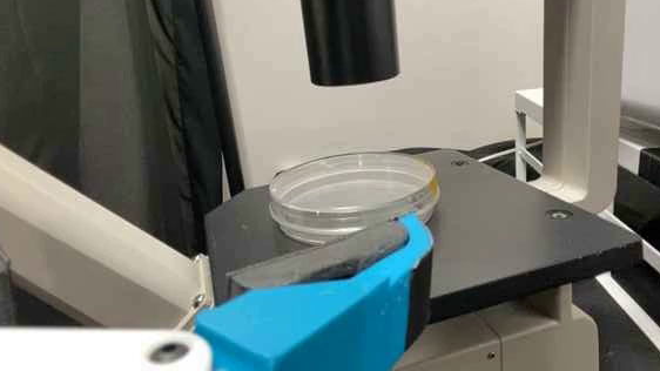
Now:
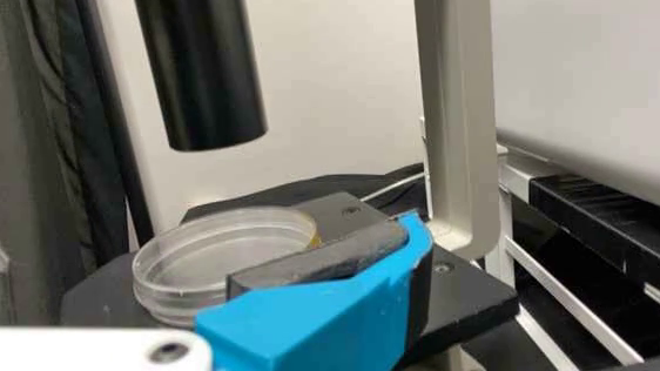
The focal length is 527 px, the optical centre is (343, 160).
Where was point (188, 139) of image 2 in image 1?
[329, 73]
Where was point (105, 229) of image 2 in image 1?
[203, 185]
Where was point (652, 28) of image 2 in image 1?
out of view
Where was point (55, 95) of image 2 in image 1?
[166, 58]
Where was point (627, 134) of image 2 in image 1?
out of view
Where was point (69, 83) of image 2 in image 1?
[179, 47]
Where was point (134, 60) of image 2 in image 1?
[237, 27]
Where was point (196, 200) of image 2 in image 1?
[286, 164]
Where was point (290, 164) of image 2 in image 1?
[377, 135]
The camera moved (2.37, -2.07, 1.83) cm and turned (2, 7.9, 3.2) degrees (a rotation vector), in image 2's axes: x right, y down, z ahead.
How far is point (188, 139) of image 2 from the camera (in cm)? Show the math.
In image 1: (329, 73)
Lens distortion: small
Corrected for the turn = (329, 73) rotated by (-2, -7.9, -3.2) degrees = (251, 94)
Parallax in x = 251 − 188 = 63 px
Pixels from centre = 251 − 343 = -92 px
Depth = (focal length × move right − pixels from centre × move ahead) ÷ parallax = (527 × 2.37 − (-92) × 1.83) ÷ 63 = (1248.99 − (-168.36)) ÷ 63 = 1417.35 ÷ 63 = 22.5 cm
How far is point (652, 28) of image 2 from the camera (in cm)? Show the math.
In image 1: out of view, so can't triangulate
Estimated depth ≈ 28.3 cm
